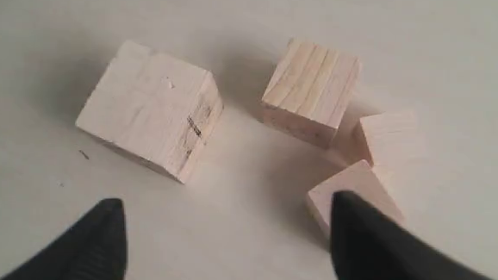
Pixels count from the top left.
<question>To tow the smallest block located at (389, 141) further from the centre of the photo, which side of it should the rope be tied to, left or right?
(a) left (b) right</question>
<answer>b</answer>
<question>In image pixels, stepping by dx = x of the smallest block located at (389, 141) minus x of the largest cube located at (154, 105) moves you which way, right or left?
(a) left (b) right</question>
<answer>b</answer>
